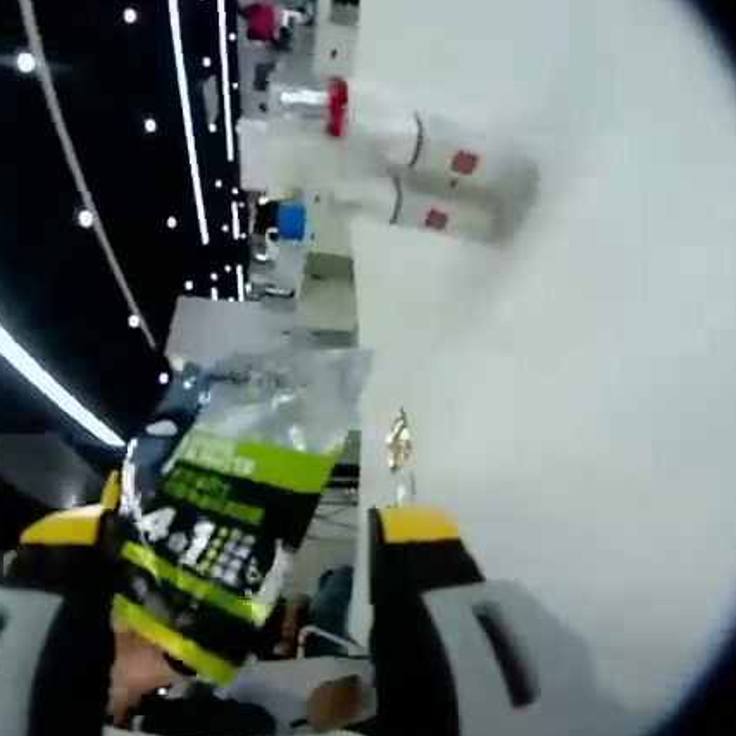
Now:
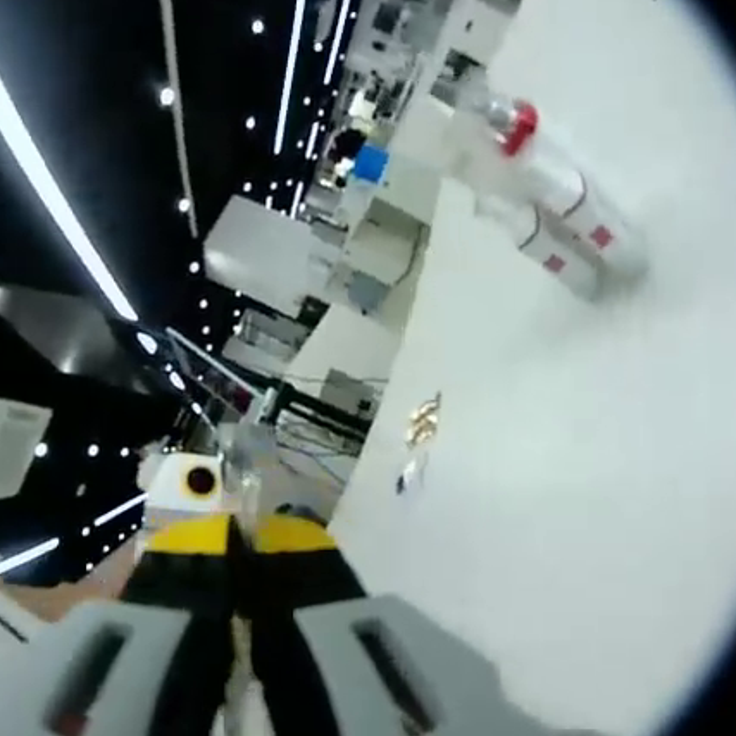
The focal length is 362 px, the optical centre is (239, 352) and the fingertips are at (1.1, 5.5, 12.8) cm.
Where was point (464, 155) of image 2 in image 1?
[300, 161]
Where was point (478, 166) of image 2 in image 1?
[317, 163]
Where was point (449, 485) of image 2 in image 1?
[439, 493]
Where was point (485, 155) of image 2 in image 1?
[318, 149]
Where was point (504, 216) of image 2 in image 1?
[360, 197]
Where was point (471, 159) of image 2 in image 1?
[308, 160]
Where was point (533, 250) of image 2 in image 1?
[408, 216]
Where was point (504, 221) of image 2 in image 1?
[368, 204]
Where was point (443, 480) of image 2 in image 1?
[433, 490]
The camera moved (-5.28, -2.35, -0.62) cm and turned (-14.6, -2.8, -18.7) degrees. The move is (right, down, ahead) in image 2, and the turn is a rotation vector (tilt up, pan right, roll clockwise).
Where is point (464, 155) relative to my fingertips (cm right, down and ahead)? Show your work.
Same point in image 1: (300, 161)
Lens distortion: too large to triangulate
Depth by eye ≈ 18.1 cm
Right of the camera ≈ 15.1 cm
Down from the camera ≈ -13.2 cm
From the fingertips = (right, down, depth) - fingertips = (15.1, -13.2, 18.1) - (1.1, 5.5, 12.8) = (14.0, -18.7, 5.3) cm
If I closed now, would that point be between the fingertips? no
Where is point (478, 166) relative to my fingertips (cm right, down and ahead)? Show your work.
Same point in image 1: (317, 163)
Lens distortion: too large to triangulate
Depth by eye ≈ 17.8 cm
Right of the camera ≈ 15.9 cm
Down from the camera ≈ -12.4 cm
From the fingertips = (right, down, depth) - fingertips = (15.9, -12.4, 17.8) - (1.1, 5.5, 12.8) = (14.8, -17.9, 5.0) cm
If I closed now, would that point be between the fingertips? no
